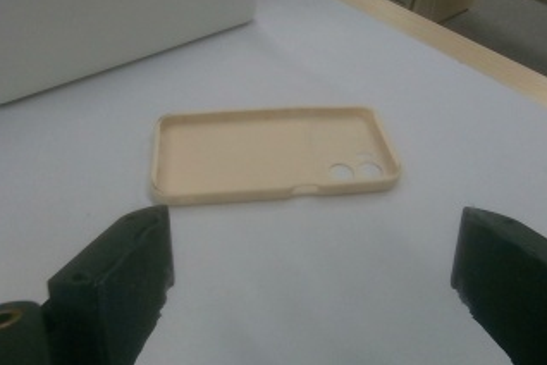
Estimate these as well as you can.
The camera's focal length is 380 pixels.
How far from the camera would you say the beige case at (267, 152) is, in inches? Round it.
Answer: The beige case at (267, 152) is at a depth of 11 in.
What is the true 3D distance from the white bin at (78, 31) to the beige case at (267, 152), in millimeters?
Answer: The distance separating the white bin at (78, 31) and the beige case at (267, 152) is roughly 172 mm.
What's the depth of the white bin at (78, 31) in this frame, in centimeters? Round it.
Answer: The white bin at (78, 31) lies at roughly 28 cm from the camera.
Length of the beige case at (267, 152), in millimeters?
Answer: The true length of the beige case at (267, 152), not its pixel size, is 170 mm.
